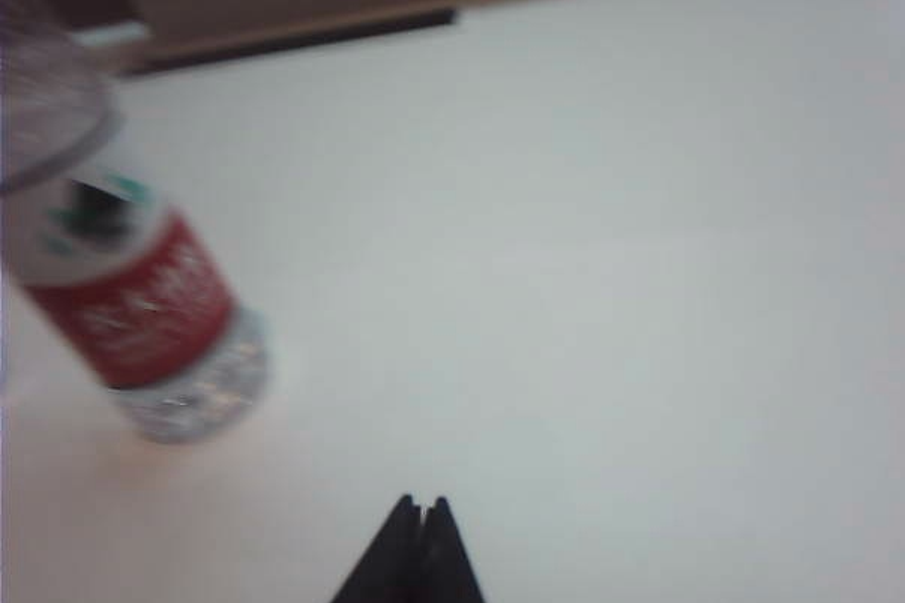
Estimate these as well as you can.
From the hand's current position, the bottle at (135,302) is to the left.
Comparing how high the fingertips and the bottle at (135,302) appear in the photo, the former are lower.
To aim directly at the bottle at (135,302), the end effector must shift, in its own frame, down.
